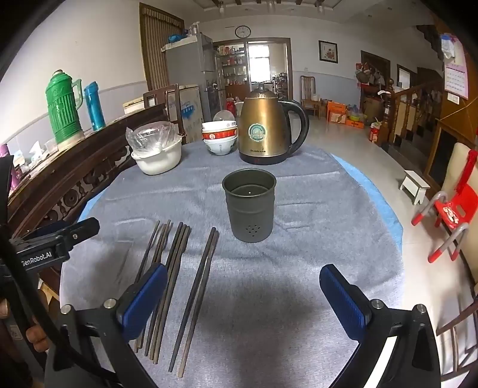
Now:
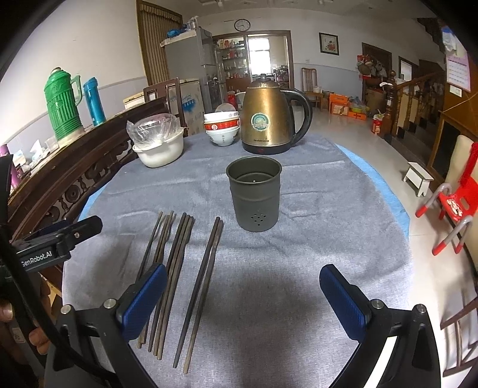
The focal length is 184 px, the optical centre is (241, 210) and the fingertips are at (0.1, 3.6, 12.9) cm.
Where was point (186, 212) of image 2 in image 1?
[182, 222]
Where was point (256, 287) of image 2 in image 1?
[249, 296]
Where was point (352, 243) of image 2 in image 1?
[344, 254]
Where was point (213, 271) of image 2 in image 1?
[208, 280]
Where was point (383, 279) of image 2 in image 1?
[374, 289]
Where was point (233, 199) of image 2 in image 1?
[228, 210]
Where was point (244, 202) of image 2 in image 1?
[239, 214]
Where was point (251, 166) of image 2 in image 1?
[246, 178]
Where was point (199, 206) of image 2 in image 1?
[195, 216]
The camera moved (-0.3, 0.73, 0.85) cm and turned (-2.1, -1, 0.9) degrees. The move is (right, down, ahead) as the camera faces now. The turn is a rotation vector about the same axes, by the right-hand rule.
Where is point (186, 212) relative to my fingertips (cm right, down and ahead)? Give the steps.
Match in image 1: (182, 222)
Lens distortion: small
With the camera's turn undone = (182, 222) rotated by (2.1, 1, -0.9) degrees = (186, 216)
Parallax in y = 216 - 212 = 4 px, too small to triangulate
Depth: about 32.8 cm
Right of the camera: about -10.3 cm
Down from the camera: about 0.5 cm
Offset = (right, down, depth) - fingertips = (-10.3, 0.5, 32.8) - (0.1, 3.6, 12.9) = (-10.4, -3.1, 19.9) cm
Between the fingers? no
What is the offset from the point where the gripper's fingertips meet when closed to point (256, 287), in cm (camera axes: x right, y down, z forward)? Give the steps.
Match in image 1: (249, 296)
Lens distortion: small
With the camera's turn undone = (249, 296) rotated by (2.1, 1, -0.9) degrees = (253, 288)
Parallax in x = 253 - 256 = -3 px, too small to triangulate
Depth: about 22.5 cm
Right of the camera: about 1.9 cm
Down from the camera: about 10.0 cm
Offset = (right, down, depth) - fingertips = (1.9, 10.0, 22.5) - (0.1, 3.6, 12.9) = (1.8, 6.4, 9.6) cm
Between the fingers? no
